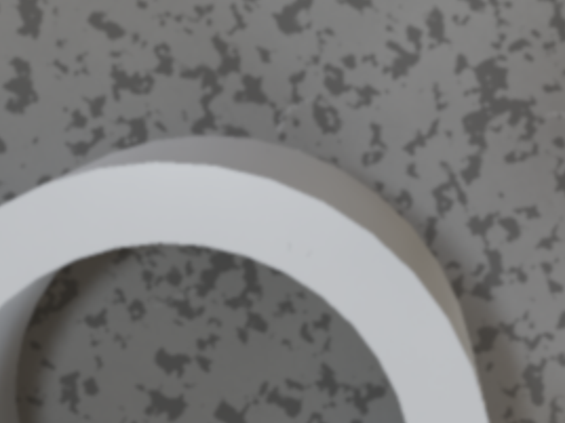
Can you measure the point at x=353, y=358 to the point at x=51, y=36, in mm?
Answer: ~83 millimeters
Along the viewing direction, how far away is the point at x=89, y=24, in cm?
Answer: ~24.9 centimeters
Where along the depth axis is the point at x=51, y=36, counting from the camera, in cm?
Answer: ~25.0 centimeters
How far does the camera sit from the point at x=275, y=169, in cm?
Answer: ~21.4 centimeters
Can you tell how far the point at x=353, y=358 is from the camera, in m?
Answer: ~0.254 meters
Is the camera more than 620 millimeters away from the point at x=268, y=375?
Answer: No
